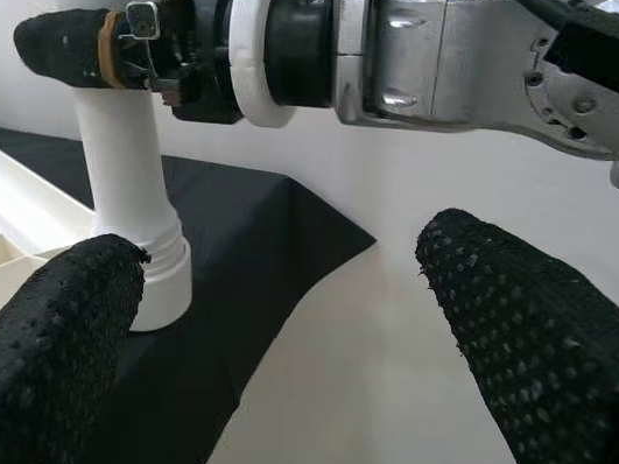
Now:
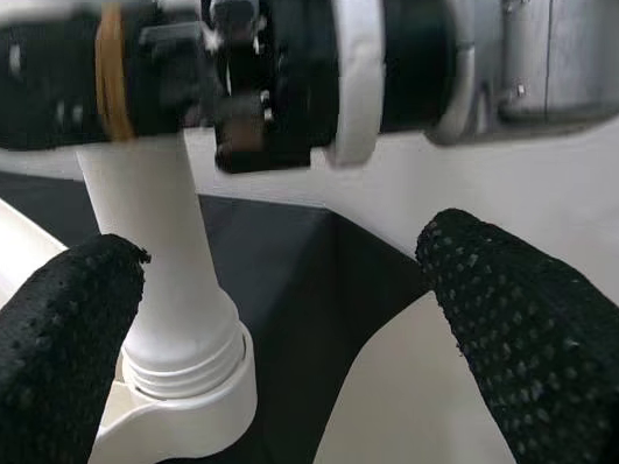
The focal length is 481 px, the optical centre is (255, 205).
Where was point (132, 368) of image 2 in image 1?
hidden
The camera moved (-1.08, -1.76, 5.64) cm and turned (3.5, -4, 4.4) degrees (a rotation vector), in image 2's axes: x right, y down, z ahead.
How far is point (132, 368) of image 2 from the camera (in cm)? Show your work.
In image 1: hidden, so can't triangulate
Depth ≈ 21.4 cm
